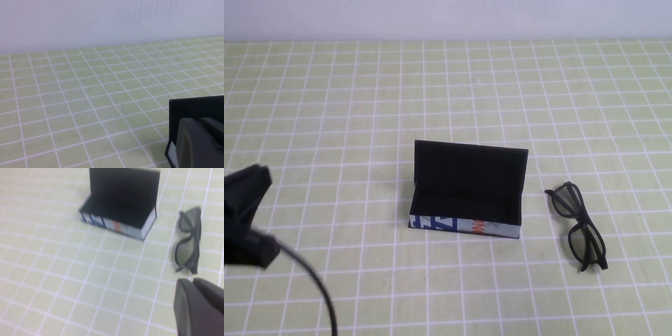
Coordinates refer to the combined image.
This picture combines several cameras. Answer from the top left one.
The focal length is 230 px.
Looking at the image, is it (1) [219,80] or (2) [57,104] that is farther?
(1) [219,80]

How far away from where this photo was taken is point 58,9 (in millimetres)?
662

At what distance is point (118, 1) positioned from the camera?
0.715 m

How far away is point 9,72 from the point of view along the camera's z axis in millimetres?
612

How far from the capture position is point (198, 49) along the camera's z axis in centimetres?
82.2

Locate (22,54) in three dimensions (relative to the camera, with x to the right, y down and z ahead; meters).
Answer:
(-0.271, -0.091, 0.706)

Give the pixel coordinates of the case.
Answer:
[202,106]

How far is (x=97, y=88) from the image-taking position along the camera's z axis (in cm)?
58.2

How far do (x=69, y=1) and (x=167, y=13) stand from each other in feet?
1.122

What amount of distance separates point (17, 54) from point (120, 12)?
1.120ft

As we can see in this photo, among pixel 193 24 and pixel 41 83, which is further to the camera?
pixel 193 24

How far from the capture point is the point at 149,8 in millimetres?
769

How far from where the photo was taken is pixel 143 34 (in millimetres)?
819

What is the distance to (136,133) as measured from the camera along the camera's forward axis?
44.9 centimetres

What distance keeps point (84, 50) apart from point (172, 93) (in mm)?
328

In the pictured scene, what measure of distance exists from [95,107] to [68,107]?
0.058 metres

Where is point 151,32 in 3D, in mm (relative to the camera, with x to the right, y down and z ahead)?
(139, -183, 826)

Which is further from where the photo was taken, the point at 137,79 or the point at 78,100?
the point at 137,79
